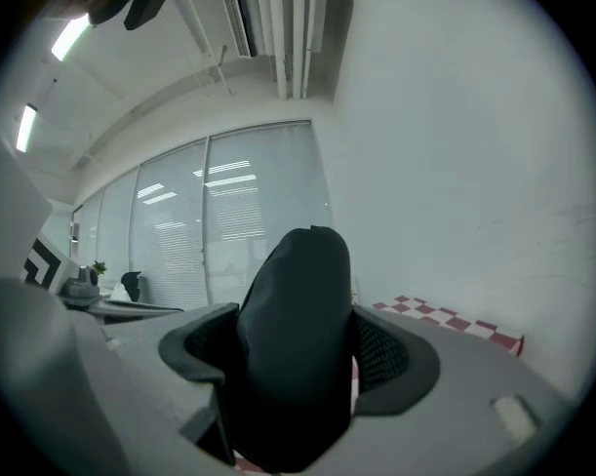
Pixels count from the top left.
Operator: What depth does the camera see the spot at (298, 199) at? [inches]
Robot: 46 inches.
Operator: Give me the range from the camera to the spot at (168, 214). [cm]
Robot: 112 centimetres.
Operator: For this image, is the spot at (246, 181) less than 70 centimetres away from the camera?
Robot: No.
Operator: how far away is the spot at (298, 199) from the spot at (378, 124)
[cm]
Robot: 77 centimetres.
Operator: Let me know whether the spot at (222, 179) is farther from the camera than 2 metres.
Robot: No.
